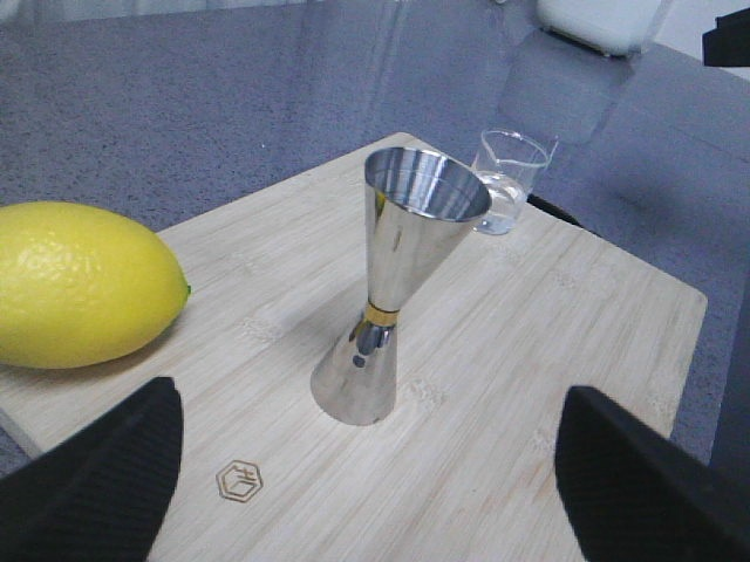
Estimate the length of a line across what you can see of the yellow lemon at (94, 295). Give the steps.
Physical size ≈ 6.0 cm
Edge pixels: (94, 207), (94, 362)
Apparent size = 362 - 207 = 155 px
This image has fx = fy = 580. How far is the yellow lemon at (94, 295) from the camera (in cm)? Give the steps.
Distance from the camera = focal length × physical size / apparent size = 580 × 6.0 / 155 = 22.5 cm
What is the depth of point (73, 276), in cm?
20.5
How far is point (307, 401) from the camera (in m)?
0.259
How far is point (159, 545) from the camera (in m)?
0.197
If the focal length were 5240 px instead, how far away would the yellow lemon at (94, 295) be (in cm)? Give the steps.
Distance from the camera = focal length × physical size / apparent size = 5240 × 6.0 / 155 = 202.8 cm
